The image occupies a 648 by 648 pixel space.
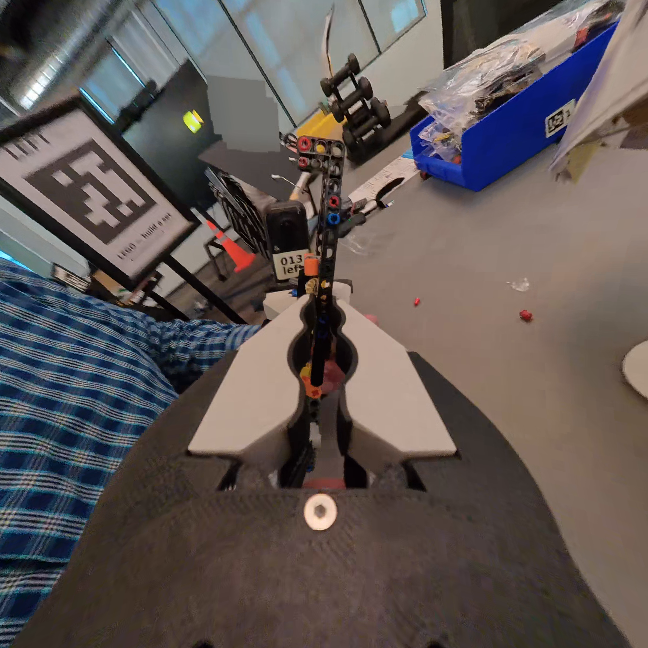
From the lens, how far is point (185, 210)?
2.218 feet

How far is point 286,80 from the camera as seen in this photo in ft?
13.034

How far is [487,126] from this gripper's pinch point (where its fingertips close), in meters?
0.431

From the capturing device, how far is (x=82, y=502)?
0.178 meters

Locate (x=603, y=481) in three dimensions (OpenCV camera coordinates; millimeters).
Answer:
(177, 100, 173)

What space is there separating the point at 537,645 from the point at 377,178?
0.973 metres

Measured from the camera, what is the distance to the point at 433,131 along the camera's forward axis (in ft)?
1.757

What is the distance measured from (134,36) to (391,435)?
540.6 centimetres

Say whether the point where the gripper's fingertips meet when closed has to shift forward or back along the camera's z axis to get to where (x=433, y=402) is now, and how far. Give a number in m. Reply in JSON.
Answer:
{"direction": "back", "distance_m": 0.076}

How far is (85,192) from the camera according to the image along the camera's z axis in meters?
0.541

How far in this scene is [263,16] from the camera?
3.572m

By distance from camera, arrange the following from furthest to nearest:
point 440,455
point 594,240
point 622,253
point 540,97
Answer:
1. point 540,97
2. point 594,240
3. point 622,253
4. point 440,455

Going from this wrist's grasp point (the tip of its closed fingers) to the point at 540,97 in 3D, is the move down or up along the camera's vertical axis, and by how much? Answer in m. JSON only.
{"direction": "up", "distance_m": 0.302}

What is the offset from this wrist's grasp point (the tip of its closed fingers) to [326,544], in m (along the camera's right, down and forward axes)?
(0.000, 0.052, -0.107)

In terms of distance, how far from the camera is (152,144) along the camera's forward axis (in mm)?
3056

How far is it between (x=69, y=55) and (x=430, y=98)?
4.778 metres

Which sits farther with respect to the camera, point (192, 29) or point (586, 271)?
point (192, 29)

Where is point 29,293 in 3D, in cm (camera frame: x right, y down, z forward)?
(-28.3, -2.9, 26.2)

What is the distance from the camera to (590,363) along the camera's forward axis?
8.53 inches

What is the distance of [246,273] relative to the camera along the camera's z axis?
11.674 ft

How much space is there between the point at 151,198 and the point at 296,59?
4.741m

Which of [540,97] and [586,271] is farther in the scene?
[540,97]

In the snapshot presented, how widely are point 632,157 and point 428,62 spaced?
5.218 meters

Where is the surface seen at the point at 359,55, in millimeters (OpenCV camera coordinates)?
(518, -3866, 3919)

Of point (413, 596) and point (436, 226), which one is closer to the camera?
point (413, 596)

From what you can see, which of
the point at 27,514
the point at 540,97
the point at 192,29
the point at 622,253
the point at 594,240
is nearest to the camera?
the point at 27,514

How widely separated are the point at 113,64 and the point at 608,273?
5562 mm
